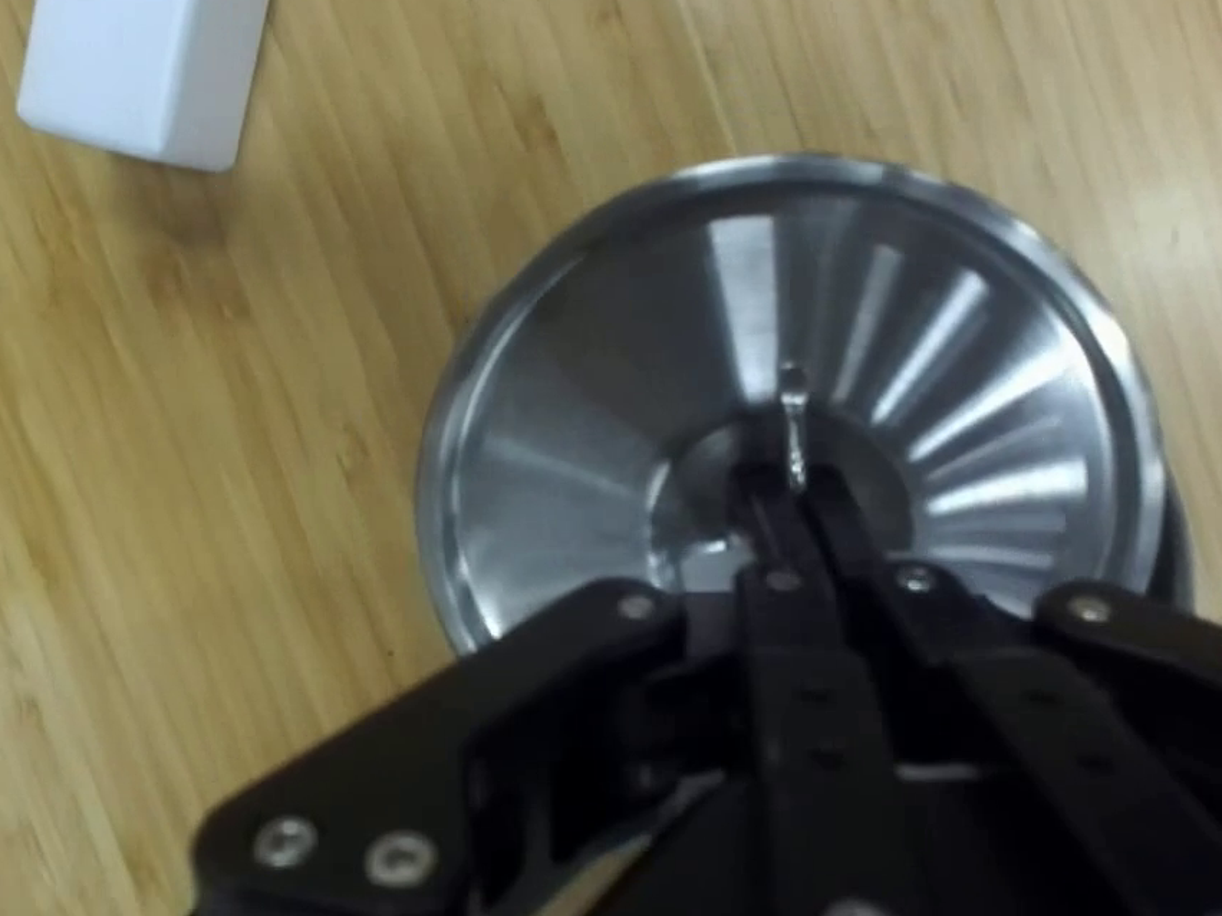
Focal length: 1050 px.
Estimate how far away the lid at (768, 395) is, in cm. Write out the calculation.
True span ≈ 11.7 cm
Endpoints: (430, 415), (1143, 374)
Span in the image = sqrt((1143 - 430)^2 + (415 - 374)^2) = 714 px
Distance = focal length * true span / span in the image = 1050 * 11.7 / 714 = 17.2 cm
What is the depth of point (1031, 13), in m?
0.230
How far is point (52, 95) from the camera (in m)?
0.231
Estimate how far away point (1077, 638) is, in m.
0.116
